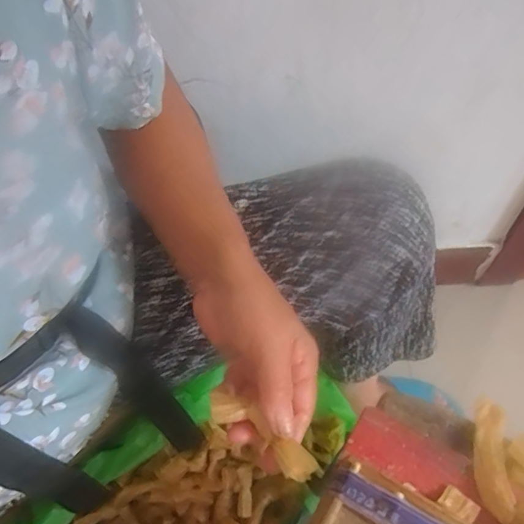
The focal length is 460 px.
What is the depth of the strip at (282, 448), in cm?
28.9
